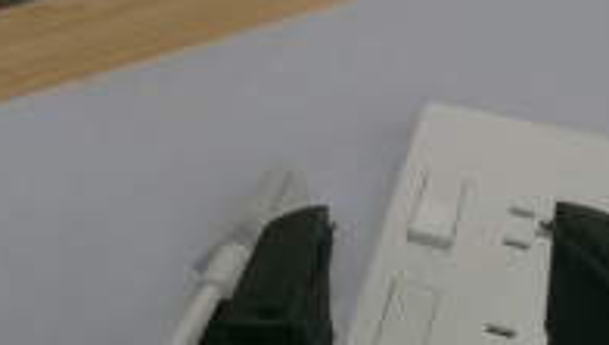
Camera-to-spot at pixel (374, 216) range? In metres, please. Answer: About 0.246 metres.
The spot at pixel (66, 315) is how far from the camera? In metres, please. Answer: About 0.228 metres.
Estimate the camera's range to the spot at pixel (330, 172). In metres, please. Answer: About 0.260 metres.
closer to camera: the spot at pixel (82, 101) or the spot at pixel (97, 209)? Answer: The spot at pixel (97, 209).
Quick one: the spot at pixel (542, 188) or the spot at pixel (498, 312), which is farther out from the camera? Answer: The spot at pixel (542, 188).
